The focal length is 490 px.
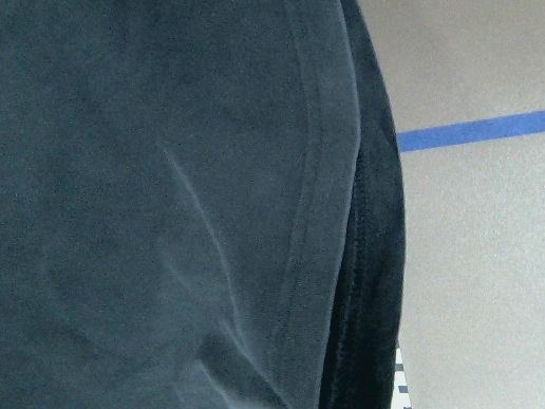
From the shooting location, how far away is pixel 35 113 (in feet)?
0.92

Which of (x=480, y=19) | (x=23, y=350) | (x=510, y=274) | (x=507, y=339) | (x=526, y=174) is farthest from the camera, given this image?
(x=23, y=350)

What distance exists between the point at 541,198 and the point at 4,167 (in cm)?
29.7

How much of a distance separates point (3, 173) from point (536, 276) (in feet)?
1.01

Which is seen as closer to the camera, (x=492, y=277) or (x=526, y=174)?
(x=526, y=174)

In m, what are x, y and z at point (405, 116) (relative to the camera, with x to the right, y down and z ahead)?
(0.062, -0.041, 0.227)

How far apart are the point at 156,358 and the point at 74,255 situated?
82 mm

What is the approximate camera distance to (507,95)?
0.714ft

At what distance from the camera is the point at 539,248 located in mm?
251

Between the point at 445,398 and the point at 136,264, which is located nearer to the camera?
the point at 136,264

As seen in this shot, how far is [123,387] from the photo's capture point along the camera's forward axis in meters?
0.32

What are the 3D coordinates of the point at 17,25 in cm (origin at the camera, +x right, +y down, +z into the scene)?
(-14.2, -9.9, 26.9)

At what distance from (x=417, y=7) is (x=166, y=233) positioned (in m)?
0.17

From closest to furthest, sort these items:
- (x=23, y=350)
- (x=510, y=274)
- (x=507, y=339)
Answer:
(x=510, y=274) → (x=507, y=339) → (x=23, y=350)

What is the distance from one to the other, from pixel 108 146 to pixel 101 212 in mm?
40

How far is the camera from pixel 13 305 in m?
0.31

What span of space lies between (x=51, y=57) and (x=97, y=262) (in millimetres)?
121

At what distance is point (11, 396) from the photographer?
1.042 feet

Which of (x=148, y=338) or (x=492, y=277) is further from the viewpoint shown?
(x=148, y=338)

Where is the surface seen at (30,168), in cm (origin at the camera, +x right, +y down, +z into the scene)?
(-14.4, -2.1, 29.0)

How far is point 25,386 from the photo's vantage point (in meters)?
0.32

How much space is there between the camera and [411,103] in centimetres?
22.5

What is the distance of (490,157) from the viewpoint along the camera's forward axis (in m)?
0.23
